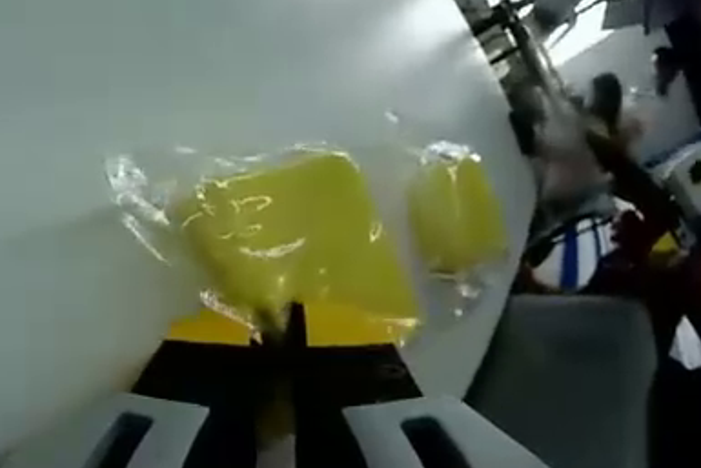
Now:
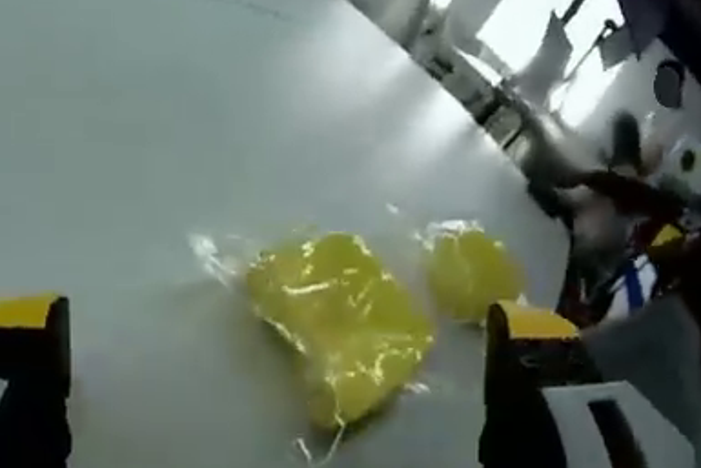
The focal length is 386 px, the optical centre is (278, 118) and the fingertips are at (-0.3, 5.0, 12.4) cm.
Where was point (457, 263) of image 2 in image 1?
[450, 199]
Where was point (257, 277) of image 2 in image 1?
[197, 218]
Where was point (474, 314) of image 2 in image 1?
[457, 267]
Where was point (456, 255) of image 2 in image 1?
[451, 190]
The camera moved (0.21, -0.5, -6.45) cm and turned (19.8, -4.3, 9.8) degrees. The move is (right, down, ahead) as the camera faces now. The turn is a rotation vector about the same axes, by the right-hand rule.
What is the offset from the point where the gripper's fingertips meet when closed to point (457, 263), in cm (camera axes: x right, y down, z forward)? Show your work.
Match in image 1: (450, 199)
Lens distortion: too large to triangulate
Depth ≈ 25.1 cm
Right of the camera ≈ 13.3 cm
Down from the camera ≈ 10.7 cm
From the fingertips = (right, down, depth) - fingertips = (13.3, 10.7, 25.1) - (-0.3, 5.0, 12.4) = (13.6, 5.7, 12.7) cm
Would the fingertips close on that exact spot? no
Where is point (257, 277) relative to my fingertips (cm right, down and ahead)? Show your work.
Match in image 1: (197, 218)
Lens distortion: too large to triangulate
Depth ≈ 16.3 cm
Right of the camera ≈ -0.9 cm
Down from the camera ≈ 7.1 cm
From the fingertips = (right, down, depth) - fingertips = (-0.9, 7.1, 16.3) - (-0.3, 5.0, 12.4) = (-0.6, 2.1, 3.9) cm
Would the fingertips close on that exact spot? no
